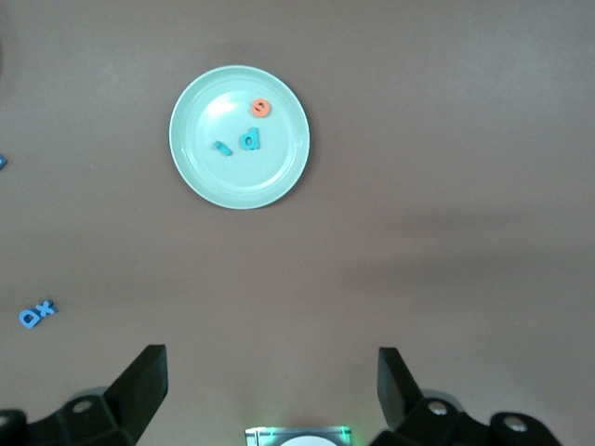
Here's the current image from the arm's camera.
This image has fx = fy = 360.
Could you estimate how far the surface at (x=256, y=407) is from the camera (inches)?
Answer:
That's 25.6 inches.
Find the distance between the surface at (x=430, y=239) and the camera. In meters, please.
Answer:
0.570 meters, roughly.
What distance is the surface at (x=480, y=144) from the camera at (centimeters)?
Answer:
About 53.4 centimeters.
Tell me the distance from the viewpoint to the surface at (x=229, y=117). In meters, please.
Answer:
The camera is 0.522 meters from the surface at (x=229, y=117).
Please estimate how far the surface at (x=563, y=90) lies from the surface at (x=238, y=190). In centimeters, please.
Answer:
Around 49.6 centimeters, point to point.
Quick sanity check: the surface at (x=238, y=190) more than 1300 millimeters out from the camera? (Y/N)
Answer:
N
